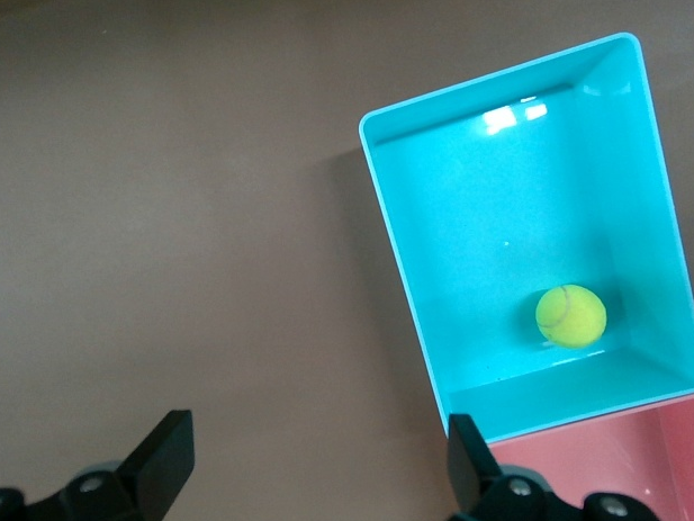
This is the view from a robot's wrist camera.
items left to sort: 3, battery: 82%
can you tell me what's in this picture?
a robot gripper is over a plain brownish-grey surface, next to a bright blue bin with a yellow-green tennis ball in it and part of a pink container.
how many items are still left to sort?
3 items
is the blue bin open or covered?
open, no lid on it
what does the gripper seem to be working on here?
it looks like it's moving a tennis ball into or out of a bin.
What is the distance between the camera and the ball @ column 571, row 315? Answer in a sentence.
The range from the camera to the ball @ column 571, row 315 is 16.6 inches.
Which one is less deep in the scene, the point at column 70, row 83 or the point at column 639, row 82? Answer in a sentence.
Comparing the point at column 70, row 83 and the point at column 639, row 82, the smaller distance from the camera belongs to the point at column 639, row 82.
